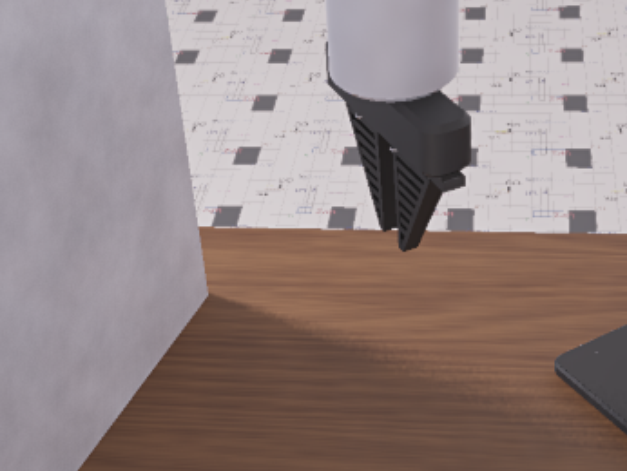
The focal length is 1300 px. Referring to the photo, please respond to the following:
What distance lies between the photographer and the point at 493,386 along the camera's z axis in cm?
75.5

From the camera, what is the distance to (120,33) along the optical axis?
690mm

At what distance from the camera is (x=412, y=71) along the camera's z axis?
1.778 ft

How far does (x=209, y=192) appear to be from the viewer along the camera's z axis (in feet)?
7.178

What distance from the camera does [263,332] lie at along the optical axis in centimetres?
81.2
